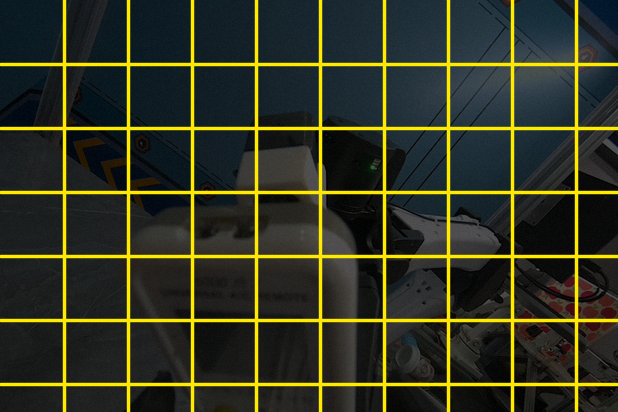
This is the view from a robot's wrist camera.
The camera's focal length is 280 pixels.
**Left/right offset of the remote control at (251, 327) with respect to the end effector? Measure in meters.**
0.006 m left

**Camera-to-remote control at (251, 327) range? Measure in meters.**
about 0.061 m

